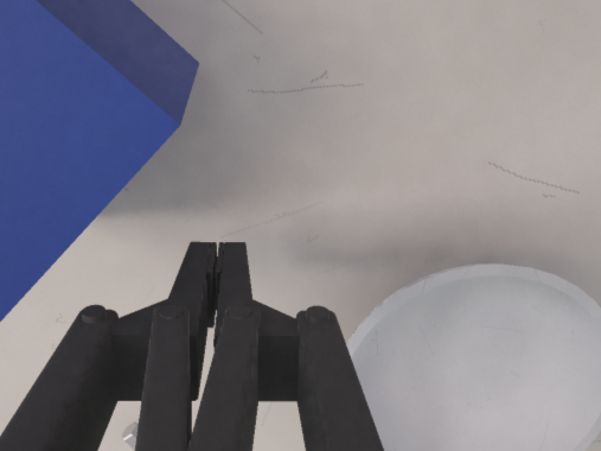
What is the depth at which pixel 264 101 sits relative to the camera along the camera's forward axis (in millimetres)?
163

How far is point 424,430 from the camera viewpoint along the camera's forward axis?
0.666 feet

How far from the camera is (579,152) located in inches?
6.96

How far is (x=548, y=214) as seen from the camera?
0.18 m

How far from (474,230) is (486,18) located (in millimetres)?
57

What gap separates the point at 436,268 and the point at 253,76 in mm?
75

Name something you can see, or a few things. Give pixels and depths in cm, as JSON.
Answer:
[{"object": "bowl", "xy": [486, 376], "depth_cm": 20.0}]

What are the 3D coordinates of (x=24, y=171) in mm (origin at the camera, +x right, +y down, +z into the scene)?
(-47, -9, 107)

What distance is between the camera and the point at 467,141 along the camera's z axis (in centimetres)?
17.3

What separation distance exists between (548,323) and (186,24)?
12.8 centimetres

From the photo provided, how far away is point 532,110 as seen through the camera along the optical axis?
171 mm

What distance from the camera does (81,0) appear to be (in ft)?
0.38

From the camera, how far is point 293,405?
20.3cm

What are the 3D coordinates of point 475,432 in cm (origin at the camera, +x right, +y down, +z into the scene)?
(5.3, 6.3, 20.4)
